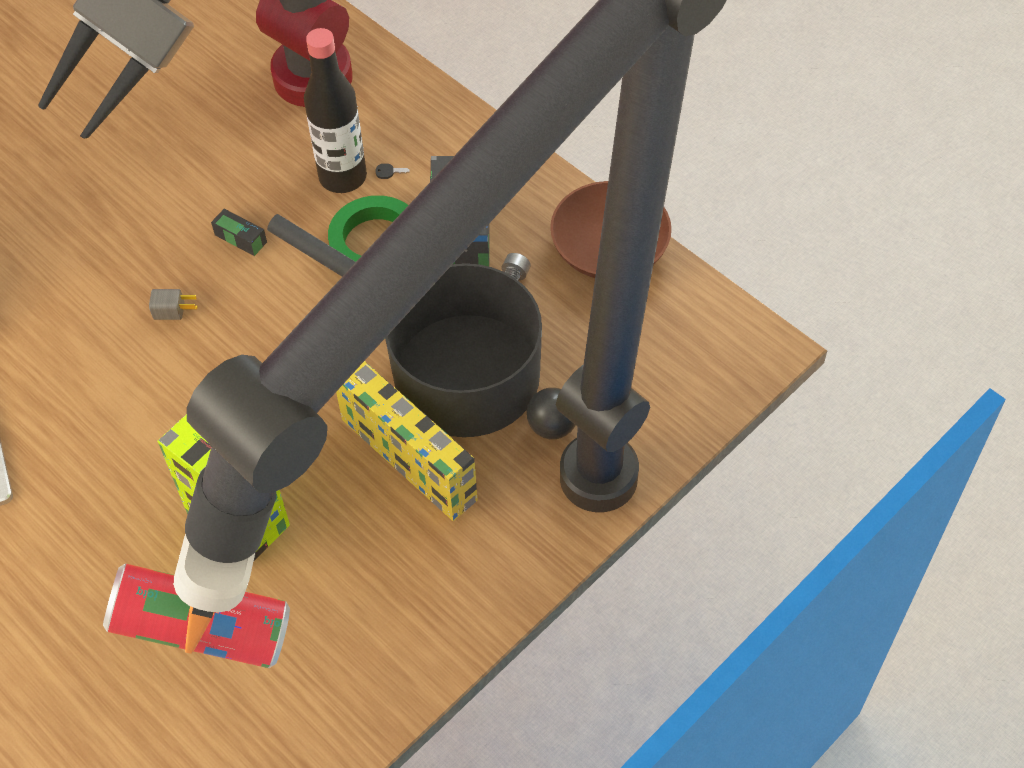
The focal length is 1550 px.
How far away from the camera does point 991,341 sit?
2709 millimetres

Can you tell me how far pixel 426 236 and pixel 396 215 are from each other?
2.708 ft

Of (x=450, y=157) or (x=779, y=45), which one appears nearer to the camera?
(x=450, y=157)

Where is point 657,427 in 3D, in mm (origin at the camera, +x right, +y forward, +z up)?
(160, 1713, -48)

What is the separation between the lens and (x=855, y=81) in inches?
119.99

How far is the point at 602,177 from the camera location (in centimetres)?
292.7

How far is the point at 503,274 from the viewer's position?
1.713 m

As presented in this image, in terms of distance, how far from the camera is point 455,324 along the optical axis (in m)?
1.788

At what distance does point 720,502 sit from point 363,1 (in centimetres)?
134.1

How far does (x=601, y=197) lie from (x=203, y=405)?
93.1cm

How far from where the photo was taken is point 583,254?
1.839m

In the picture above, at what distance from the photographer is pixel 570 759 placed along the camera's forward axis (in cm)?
231.5

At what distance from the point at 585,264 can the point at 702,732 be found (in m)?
0.597

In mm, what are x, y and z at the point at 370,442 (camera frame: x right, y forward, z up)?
(-154, 1697, -64)

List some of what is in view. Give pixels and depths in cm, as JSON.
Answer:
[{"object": "ball", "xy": [548, 415], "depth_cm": 166.4}, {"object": "pot", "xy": [456, 342], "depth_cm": 177.4}]

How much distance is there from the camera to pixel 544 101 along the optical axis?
1.069 metres

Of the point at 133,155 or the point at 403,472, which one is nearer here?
the point at 403,472

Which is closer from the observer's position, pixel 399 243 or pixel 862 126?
pixel 399 243
